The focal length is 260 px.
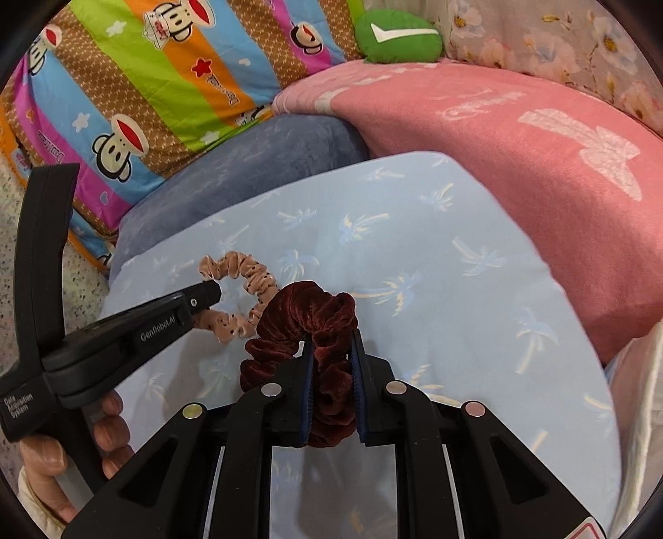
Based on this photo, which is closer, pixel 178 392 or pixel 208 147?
pixel 178 392

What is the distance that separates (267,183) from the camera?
0.526 meters

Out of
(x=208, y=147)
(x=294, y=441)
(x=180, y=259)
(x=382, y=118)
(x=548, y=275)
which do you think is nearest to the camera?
(x=294, y=441)

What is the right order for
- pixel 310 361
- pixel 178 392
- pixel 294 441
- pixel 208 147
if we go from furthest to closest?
pixel 208 147, pixel 178 392, pixel 310 361, pixel 294 441

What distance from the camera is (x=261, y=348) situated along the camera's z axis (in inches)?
4.79

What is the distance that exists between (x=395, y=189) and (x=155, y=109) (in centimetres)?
77.2

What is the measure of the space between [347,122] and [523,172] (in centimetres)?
43.9

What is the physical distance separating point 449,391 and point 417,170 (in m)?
0.264

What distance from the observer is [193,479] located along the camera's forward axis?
43mm

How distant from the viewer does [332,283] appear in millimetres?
222

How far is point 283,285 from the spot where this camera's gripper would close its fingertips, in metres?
0.121

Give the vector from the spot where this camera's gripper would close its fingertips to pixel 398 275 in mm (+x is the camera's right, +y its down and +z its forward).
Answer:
(53, -39, 78)

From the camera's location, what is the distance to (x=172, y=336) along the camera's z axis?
0.100m

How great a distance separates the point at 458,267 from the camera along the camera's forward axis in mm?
195

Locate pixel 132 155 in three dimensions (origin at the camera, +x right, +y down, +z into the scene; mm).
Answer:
(-628, -387, 549)

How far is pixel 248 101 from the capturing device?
0.693 meters

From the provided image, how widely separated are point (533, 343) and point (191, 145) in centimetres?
94.9

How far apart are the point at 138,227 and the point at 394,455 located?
67.4 cm

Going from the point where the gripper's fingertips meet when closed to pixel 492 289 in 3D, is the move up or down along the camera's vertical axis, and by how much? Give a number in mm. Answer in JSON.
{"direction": "up", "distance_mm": 28}

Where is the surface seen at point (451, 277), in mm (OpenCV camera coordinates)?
(95, -1, 192)

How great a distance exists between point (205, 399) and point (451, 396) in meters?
0.193

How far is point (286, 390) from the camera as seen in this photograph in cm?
7.7

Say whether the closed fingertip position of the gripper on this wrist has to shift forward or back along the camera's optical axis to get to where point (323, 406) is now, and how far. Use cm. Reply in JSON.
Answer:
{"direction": "back", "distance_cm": 3.3}

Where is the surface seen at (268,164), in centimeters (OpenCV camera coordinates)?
(-14.5, -25.5, 51.9)

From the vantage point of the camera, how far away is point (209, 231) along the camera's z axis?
347 mm

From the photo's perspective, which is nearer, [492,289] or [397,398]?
[397,398]

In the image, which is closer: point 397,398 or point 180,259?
point 397,398
